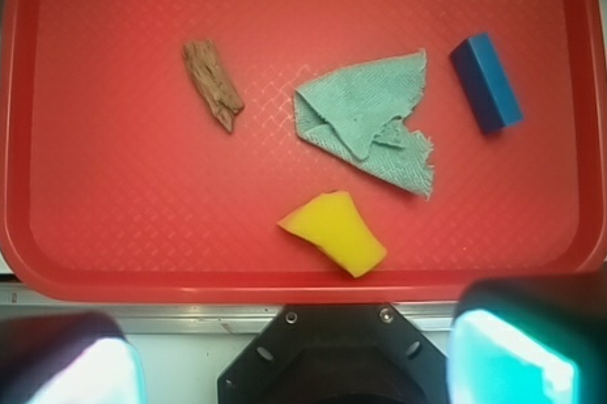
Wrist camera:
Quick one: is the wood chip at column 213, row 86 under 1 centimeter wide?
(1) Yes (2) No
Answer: 2
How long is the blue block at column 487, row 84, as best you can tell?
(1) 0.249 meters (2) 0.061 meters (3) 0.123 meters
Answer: 2
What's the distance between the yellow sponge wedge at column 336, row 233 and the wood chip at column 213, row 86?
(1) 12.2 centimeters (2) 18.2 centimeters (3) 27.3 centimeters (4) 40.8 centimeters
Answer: 1
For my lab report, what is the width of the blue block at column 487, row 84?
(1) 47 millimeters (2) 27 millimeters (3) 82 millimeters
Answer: 2
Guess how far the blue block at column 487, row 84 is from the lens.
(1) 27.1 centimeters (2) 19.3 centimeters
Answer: 1
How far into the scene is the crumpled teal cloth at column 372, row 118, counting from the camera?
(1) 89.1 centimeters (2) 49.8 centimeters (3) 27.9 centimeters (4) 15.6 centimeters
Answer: 3
